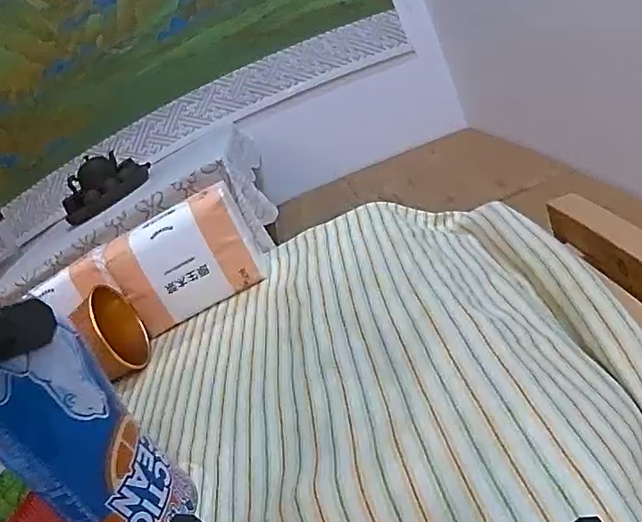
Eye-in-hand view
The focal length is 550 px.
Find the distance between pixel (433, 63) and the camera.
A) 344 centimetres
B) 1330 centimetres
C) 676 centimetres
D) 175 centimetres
D
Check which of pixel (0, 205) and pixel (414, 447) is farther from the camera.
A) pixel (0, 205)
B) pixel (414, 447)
A
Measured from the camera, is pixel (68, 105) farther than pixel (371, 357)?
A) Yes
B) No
A
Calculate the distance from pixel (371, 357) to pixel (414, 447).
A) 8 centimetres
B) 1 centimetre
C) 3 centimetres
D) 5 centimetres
A
